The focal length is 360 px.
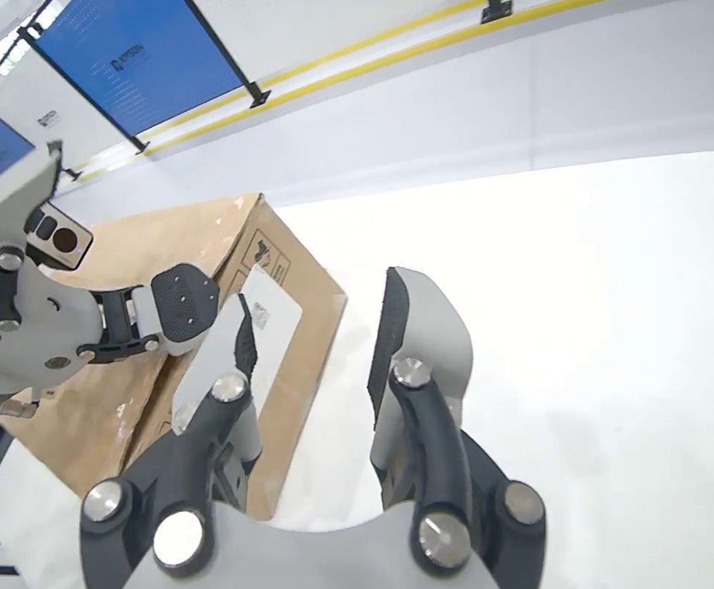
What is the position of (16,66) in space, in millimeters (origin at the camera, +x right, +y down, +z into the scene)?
(-2581, -1731, 2339)

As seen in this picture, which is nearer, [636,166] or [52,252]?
[52,252]

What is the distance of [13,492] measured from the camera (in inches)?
18.95

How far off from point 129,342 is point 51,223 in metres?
0.100

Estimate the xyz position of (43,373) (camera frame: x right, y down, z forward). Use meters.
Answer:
(-0.172, 0.045, 0.183)

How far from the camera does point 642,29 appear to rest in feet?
3.972

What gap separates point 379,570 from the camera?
0.058m

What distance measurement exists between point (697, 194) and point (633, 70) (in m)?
1.233

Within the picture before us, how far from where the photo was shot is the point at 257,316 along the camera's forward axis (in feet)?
0.934

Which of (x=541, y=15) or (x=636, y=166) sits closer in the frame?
(x=636, y=166)

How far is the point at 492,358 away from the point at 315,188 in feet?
4.522

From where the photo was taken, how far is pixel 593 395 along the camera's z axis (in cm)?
26.1

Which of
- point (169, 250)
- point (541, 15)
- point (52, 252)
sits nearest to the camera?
point (52, 252)

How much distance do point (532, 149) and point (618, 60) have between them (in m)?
0.470

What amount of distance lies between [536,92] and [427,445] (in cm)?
155.2

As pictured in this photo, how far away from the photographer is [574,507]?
237 mm

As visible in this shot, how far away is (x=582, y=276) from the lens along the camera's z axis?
0.303m

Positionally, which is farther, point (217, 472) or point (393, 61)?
point (393, 61)

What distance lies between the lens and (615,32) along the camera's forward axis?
4.120 ft

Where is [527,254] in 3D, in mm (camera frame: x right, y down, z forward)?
(152, -32, 332)

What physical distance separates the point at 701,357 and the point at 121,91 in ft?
10.974

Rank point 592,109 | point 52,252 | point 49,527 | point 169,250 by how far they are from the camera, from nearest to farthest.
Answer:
point 52,252, point 169,250, point 49,527, point 592,109

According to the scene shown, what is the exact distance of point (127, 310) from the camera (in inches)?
8.25
